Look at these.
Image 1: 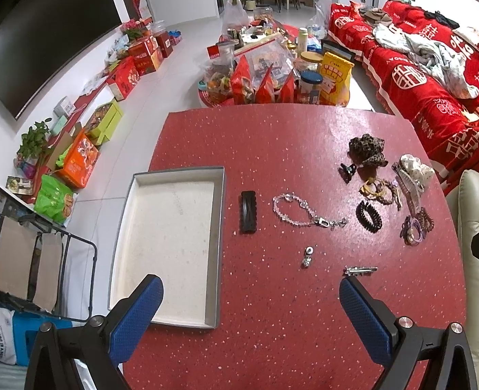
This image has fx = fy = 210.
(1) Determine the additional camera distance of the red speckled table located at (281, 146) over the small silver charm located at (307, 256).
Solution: Relative to the small silver charm located at (307, 256), the red speckled table located at (281, 146) is further back by 13.0 cm.
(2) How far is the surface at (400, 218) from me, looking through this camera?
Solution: The distance from the camera to the surface at (400, 218) comes out to 34.3 cm.
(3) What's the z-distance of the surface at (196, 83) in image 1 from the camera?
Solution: The camera is separated from the surface at (196, 83) in image 1 by 168.6 cm.
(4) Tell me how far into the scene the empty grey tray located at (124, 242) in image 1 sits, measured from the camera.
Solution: Looking through the camera, the empty grey tray located at (124, 242) in image 1 is about 37.4 cm away.
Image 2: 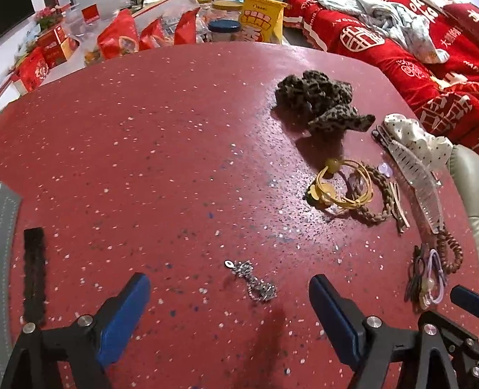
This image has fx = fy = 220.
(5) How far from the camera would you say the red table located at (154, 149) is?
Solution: Looking through the camera, the red table located at (154, 149) is about 17.8 cm away.
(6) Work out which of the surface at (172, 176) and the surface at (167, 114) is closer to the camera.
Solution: Between the surface at (172, 176) and the surface at (167, 114), the lens is nearest to the surface at (172, 176).
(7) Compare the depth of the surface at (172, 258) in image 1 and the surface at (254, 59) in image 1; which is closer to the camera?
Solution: Checking the surface at (172, 258) in image 1 against the surface at (254, 59) in image 1, the one with less depth is the surface at (172, 258) in image 1.
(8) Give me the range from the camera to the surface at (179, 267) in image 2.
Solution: The image puts the surface at (179, 267) in image 2 at a depth of 13.4 cm.
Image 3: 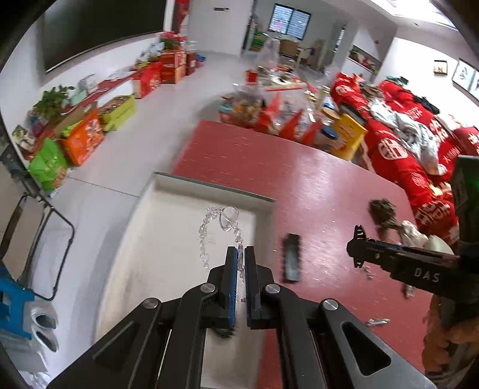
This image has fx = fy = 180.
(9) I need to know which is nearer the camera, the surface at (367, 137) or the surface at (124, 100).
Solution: When the surface at (367, 137) and the surface at (124, 100) are compared by distance to the camera, the closer is the surface at (124, 100).
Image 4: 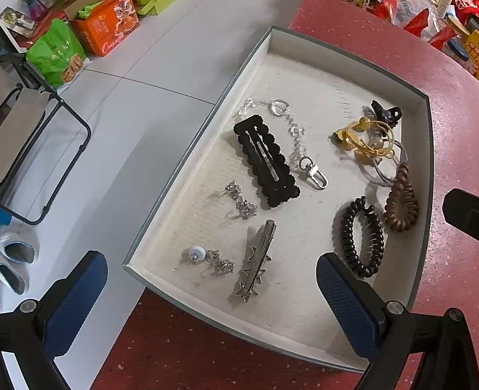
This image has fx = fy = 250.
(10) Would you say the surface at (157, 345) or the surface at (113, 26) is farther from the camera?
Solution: In this photo, of the surface at (157, 345) and the surface at (113, 26), the more distant one is the surface at (113, 26).
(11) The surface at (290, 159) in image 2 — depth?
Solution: The camera sees the surface at (290, 159) in image 2 at a depth of 18.5 cm.
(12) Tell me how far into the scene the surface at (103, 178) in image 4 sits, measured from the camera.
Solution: Looking through the camera, the surface at (103, 178) in image 4 is about 80.6 cm away.
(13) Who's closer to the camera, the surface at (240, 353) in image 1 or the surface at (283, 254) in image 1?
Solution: Of the surface at (240, 353) in image 1 and the surface at (283, 254) in image 1, the camera is closer to the surface at (240, 353) in image 1.
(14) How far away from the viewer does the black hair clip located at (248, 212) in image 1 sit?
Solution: The distance from the camera to the black hair clip located at (248, 212) in image 1 comes out to 38.2 cm.
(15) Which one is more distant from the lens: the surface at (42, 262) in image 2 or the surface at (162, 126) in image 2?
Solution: Ranking the surface at (42, 262) in image 2 and the surface at (162, 126) in image 2 by depth, the farther comes out as the surface at (162, 126) in image 2.
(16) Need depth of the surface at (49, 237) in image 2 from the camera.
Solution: Relative to the camera, the surface at (49, 237) in image 2 sits at a depth of 13.1 cm.
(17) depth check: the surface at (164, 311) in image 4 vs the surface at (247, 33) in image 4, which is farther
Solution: Looking at the surface at (164, 311) in image 4 and the surface at (247, 33) in image 4, the one further back is the surface at (247, 33) in image 4.
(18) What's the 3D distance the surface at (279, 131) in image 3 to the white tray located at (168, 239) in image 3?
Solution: The 3D distance between the surface at (279, 131) in image 3 and the white tray located at (168, 239) in image 3 comes to 60.0 cm.
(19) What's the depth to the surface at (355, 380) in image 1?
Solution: In camera coordinates, the surface at (355, 380) in image 1 has a depth of 20.8 cm.
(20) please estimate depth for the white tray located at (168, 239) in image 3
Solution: Looking through the camera, the white tray located at (168, 239) in image 3 is about 25.6 cm away.
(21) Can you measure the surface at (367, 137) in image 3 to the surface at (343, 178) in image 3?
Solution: Taking depth into account, the surface at (367, 137) in image 3 and the surface at (343, 178) in image 3 are 142.0 cm apart.
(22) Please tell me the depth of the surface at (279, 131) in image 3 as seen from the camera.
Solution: Measured from the camera, the surface at (279, 131) in image 3 is 67.8 cm away.
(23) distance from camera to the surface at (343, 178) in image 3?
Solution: The surface at (343, 178) in image 3 has a depth from the camera of 43.2 cm.
